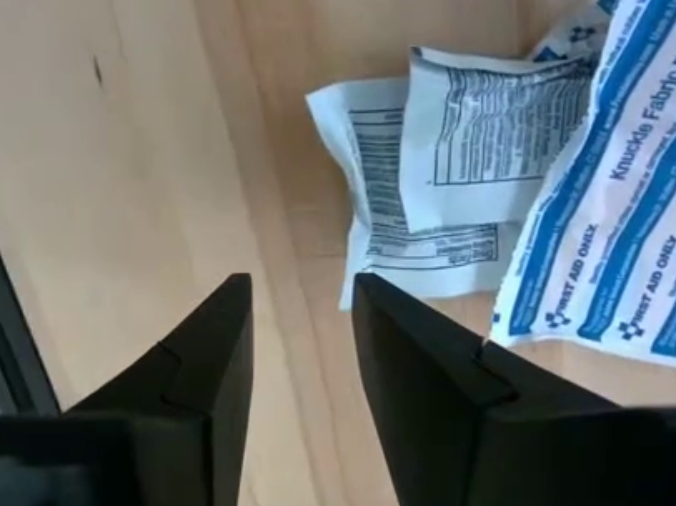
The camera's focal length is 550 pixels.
Before approaching the blue-striped knuckle bandage packet, how far must I move horizontally and vertically to be lined up? Give it in centimetres. Answer: 7.0 right; 2.0 up
What's the depth of the blue-striped knuckle bandage packet in this frame? Give it in centimetres. Just the number. Answer: 11.4
